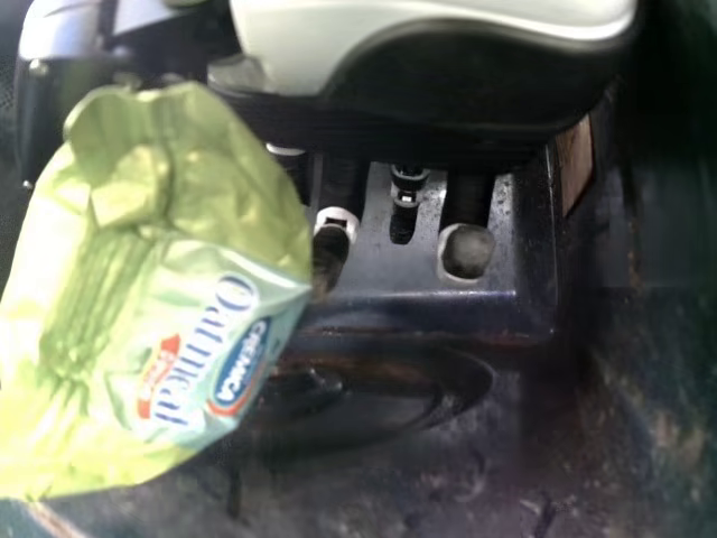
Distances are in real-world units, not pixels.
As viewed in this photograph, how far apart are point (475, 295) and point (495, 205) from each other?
0.065m

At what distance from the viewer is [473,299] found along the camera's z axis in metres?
0.282

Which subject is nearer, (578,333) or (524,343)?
(578,333)

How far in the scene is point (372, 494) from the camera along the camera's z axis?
0.252 ft

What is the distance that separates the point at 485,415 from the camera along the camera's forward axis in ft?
0.388

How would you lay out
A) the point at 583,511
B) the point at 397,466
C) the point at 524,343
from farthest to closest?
the point at 524,343
the point at 397,466
the point at 583,511

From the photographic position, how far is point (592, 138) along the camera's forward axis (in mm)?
112

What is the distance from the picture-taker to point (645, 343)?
0.227 feet

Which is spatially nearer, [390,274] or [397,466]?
[397,466]

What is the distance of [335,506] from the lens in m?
0.073

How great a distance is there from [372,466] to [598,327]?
7.7 cm

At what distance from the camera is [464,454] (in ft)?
0.305

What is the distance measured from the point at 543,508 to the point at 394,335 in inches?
8.31

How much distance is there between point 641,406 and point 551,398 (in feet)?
0.193

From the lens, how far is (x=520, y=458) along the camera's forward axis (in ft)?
0.284

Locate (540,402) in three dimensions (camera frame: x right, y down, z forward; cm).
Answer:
(4.7, 4.4, 12.2)

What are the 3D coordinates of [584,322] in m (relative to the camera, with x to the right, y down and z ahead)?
(0.071, 0.022, 0.142)

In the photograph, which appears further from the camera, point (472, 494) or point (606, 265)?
point (606, 265)

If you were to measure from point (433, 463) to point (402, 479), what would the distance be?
0.40 inches

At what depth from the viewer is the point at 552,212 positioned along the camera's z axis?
0.250m

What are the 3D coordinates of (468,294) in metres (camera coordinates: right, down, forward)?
(0.055, 0.022, 0.286)

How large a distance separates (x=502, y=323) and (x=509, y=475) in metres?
0.188

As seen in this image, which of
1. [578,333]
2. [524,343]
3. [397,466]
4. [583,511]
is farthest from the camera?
[524,343]
